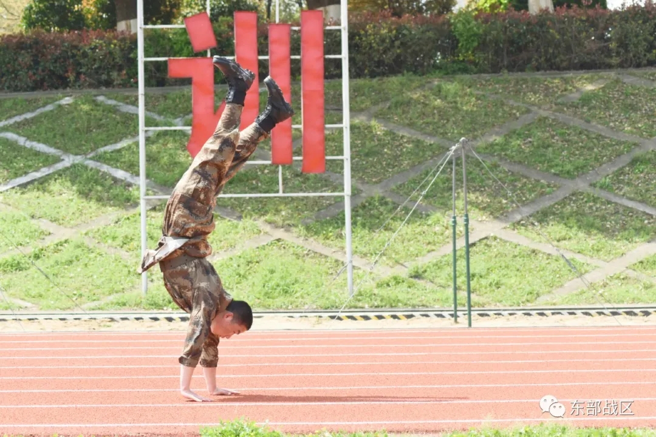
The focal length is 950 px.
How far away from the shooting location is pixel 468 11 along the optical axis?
19906 millimetres

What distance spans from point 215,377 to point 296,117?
11408 millimetres

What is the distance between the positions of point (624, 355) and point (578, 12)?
12.8m

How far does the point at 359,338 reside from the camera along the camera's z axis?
32.0ft

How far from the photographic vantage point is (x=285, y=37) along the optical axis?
12148mm

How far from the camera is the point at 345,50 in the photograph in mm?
12562

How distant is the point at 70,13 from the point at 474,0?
9712mm

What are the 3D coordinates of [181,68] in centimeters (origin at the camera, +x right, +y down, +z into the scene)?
(-187, -192, 1216)

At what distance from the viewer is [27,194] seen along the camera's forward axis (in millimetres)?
16078

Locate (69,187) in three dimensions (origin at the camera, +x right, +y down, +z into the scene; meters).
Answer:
(-4.40, -0.53, 16.27)

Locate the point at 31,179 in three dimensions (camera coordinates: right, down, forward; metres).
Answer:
(-5.12, -0.67, 16.48)

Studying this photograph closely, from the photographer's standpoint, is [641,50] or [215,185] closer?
[215,185]

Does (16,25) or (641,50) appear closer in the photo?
(641,50)

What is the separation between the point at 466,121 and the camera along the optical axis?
58.6 ft

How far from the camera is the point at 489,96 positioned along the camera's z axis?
1864 cm

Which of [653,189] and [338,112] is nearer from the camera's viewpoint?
[653,189]

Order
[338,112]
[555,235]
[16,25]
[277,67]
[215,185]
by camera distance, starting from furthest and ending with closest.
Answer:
[16,25] > [338,112] > [555,235] > [277,67] > [215,185]

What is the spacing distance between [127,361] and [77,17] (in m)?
16.2

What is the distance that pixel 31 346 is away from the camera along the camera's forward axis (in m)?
9.37

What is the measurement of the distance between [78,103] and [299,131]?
4.70m

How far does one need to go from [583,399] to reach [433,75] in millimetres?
13637

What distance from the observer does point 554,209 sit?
15109mm

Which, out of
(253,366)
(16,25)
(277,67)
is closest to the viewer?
(253,366)
